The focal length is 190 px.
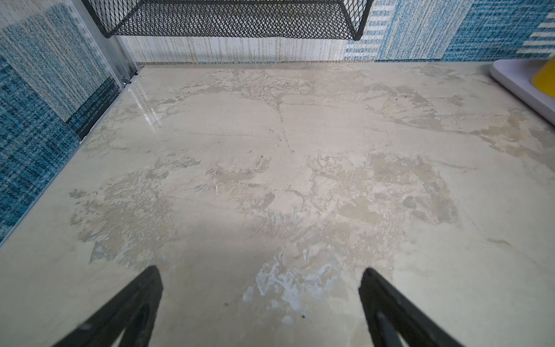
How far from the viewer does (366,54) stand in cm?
38.4

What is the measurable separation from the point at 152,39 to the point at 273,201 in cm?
37.8

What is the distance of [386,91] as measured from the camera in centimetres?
30.8

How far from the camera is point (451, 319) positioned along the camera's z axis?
13.7cm

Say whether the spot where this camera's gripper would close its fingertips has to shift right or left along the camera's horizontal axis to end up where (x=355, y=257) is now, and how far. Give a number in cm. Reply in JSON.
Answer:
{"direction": "right", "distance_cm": 7.6}

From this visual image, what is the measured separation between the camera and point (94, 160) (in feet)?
0.764

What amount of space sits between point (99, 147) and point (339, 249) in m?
0.299

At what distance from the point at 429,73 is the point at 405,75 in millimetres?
45

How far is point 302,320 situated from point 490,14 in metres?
0.548

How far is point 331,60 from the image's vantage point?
39.2cm

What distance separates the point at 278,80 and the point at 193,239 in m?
0.269

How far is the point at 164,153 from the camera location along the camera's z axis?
0.777 feet

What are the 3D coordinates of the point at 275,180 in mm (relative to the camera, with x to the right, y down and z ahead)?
(9, 13, 211)

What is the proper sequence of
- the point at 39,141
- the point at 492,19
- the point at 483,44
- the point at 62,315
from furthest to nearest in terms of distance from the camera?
the point at 483,44
the point at 492,19
the point at 39,141
the point at 62,315

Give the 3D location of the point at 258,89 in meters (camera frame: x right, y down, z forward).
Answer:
(-0.013, -0.119, 0.318)

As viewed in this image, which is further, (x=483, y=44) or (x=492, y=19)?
(x=483, y=44)

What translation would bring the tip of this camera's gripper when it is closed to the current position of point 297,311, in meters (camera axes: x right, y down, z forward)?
(0.024, 0.048, 0.048)

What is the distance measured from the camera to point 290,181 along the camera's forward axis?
210mm

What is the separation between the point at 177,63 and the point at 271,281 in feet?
1.296

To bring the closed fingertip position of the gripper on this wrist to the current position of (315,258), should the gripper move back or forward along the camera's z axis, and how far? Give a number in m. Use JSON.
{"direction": "forward", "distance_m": 0.070}

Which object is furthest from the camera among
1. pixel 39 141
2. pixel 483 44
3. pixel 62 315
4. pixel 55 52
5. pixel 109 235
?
pixel 483 44

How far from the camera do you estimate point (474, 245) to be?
16.7cm

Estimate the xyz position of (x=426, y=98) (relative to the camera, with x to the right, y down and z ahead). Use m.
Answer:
(0.244, -0.098, 0.295)

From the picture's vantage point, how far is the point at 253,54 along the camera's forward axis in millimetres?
381

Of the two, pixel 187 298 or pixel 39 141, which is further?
pixel 39 141

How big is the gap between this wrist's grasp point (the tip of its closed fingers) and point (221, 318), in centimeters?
7.7

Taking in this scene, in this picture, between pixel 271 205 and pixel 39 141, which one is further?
pixel 39 141
